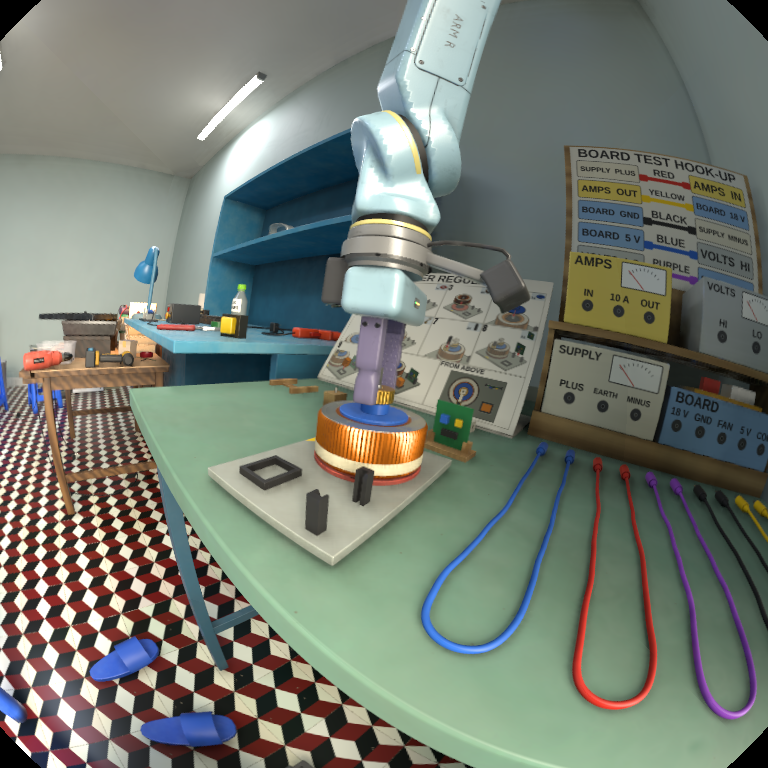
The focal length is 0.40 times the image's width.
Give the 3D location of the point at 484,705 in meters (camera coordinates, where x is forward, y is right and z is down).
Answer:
(0.066, 0.037, 0.119)

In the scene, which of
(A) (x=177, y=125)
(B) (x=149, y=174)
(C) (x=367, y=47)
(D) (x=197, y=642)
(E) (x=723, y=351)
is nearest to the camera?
(E) (x=723, y=351)

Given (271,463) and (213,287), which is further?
(213,287)

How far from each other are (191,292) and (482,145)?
2745mm

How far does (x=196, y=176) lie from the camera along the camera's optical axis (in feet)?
9.04

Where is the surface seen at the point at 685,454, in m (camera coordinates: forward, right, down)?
(0.291, 0.438, 0.103)

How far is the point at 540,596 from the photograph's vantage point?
12.6 cm

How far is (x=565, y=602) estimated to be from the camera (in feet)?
0.39

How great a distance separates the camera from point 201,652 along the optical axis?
1.741 feet

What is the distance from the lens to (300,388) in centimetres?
51.0

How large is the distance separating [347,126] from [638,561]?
1.82 m

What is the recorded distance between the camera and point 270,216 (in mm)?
1522

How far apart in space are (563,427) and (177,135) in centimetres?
372.7

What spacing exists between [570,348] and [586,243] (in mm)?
255

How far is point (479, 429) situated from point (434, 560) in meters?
0.31

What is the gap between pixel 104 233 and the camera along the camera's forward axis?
7.490 feet

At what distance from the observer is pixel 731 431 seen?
239mm

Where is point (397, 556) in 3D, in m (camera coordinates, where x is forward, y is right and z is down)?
(0.159, 0.008, 0.099)

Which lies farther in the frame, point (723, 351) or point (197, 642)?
point (197, 642)

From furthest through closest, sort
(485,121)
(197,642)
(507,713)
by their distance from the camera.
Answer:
1. (485,121)
2. (197,642)
3. (507,713)

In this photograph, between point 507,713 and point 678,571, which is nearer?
point 507,713

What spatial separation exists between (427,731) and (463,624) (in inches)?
2.21

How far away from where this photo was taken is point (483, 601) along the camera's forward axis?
4.93 inches
